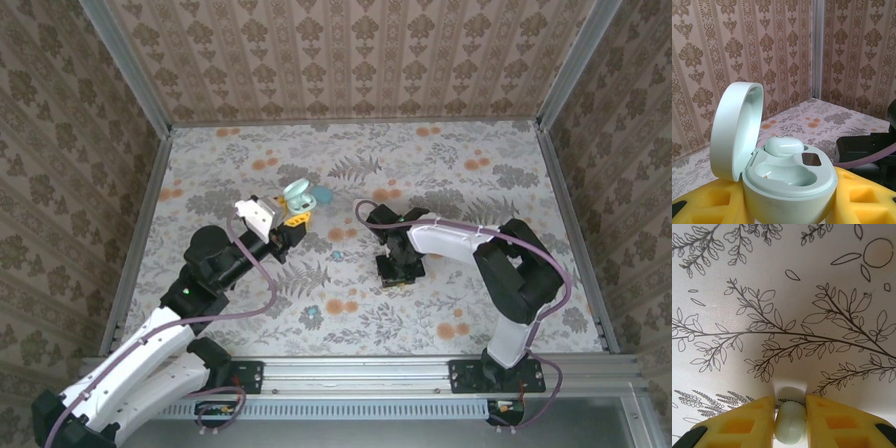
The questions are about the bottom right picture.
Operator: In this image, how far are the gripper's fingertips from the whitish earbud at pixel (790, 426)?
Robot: about 0.012m
